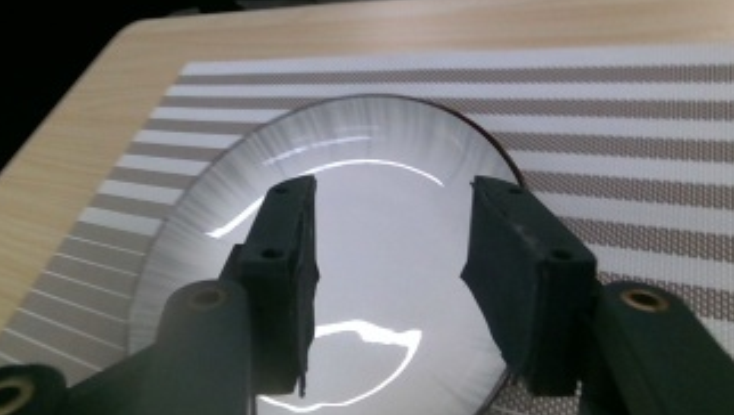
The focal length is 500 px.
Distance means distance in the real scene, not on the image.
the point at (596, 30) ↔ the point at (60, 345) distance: 0.338 metres
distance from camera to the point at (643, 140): 0.219 metres
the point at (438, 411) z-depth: 0.187 metres
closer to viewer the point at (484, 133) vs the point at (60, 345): the point at (484, 133)
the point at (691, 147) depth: 0.211 metres
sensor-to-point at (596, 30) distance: 0.264 metres
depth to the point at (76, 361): 0.260 metres
